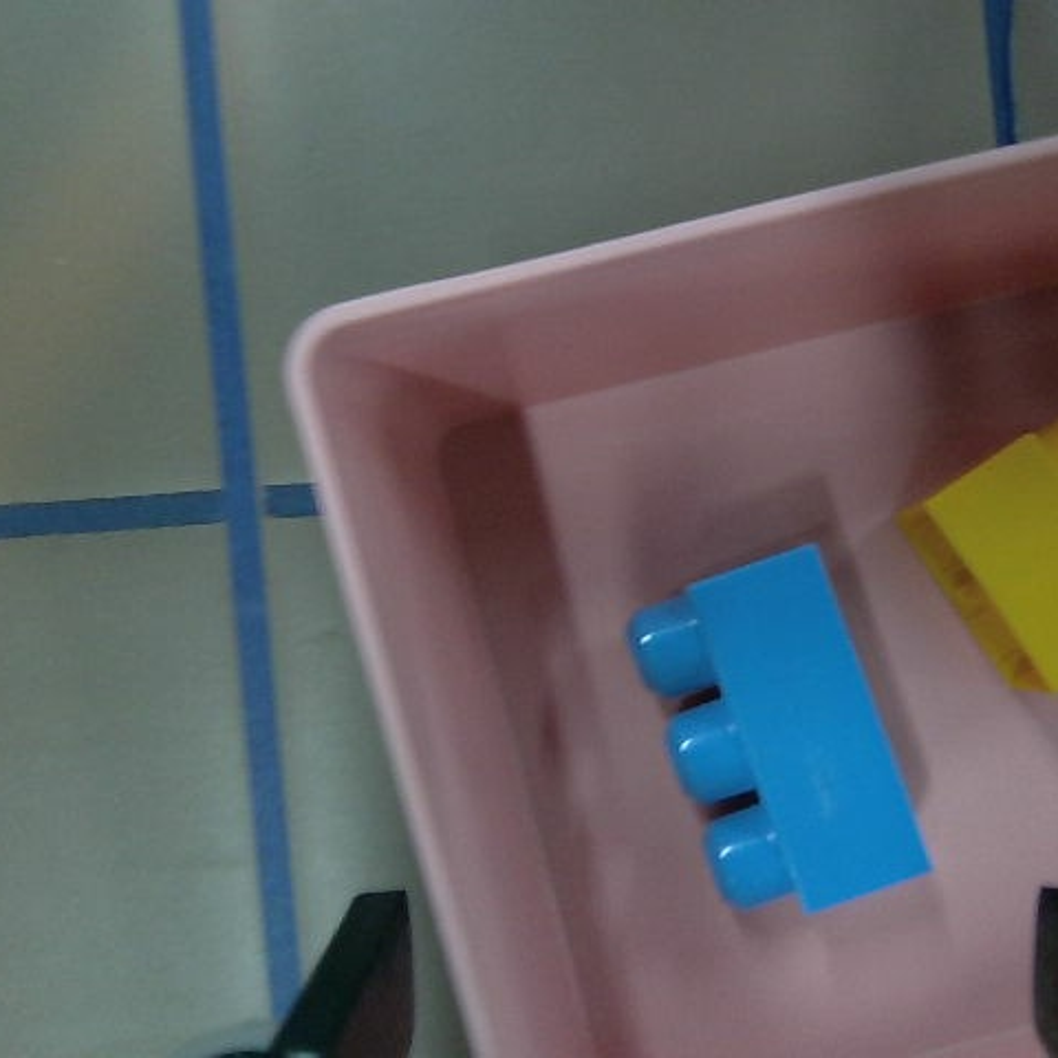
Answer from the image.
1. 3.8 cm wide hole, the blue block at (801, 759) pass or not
no
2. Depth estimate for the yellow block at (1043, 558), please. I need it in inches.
11.0 in
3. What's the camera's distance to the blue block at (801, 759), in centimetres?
27.8 cm
